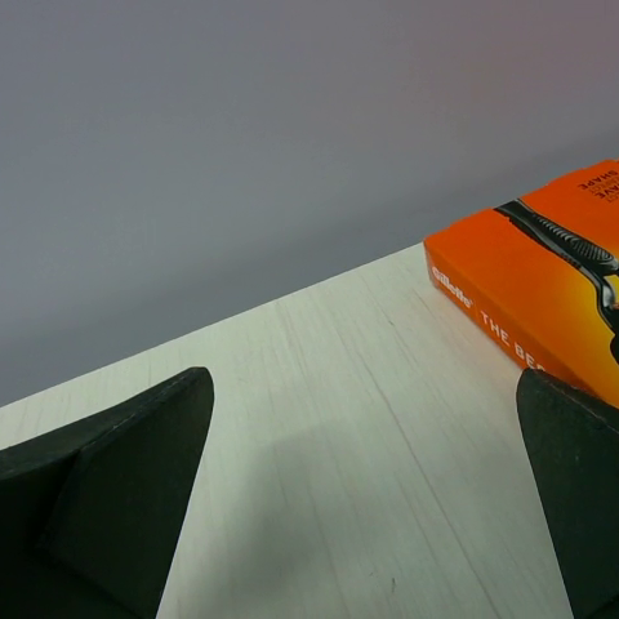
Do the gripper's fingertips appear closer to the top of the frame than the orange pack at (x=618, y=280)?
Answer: No.
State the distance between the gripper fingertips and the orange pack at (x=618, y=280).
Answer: The orange pack at (x=618, y=280) is 8.9 cm away.
